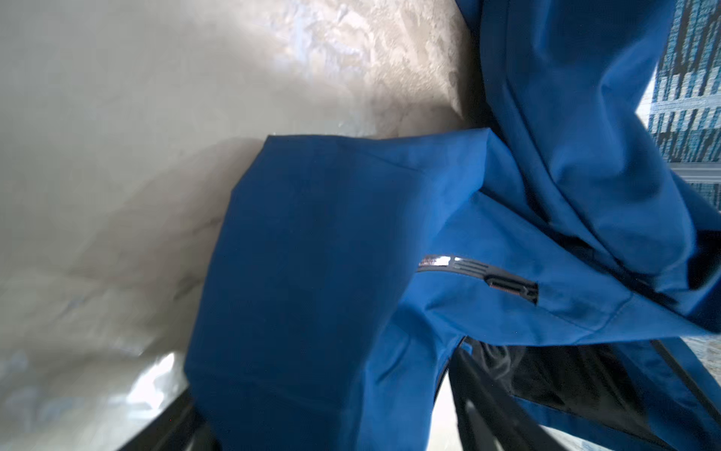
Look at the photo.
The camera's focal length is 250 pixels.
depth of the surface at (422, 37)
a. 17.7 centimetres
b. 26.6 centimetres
a
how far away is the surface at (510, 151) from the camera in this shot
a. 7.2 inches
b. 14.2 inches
a
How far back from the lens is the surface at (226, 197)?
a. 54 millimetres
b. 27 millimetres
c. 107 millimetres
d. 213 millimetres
c
